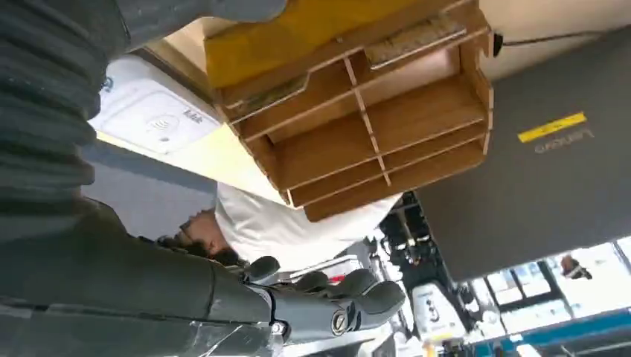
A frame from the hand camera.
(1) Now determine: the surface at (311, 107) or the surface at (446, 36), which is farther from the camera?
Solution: The surface at (311, 107)
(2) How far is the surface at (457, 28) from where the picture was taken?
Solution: 20.9 cm
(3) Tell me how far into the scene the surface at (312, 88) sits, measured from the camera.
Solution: 26.3 cm
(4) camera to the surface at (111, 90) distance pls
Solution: 24.1 cm
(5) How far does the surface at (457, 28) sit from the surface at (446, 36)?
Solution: 0.9 cm
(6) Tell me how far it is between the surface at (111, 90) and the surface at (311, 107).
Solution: 15.2 cm
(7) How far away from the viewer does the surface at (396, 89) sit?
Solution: 31.5 cm
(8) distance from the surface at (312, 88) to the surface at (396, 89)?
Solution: 9.8 cm
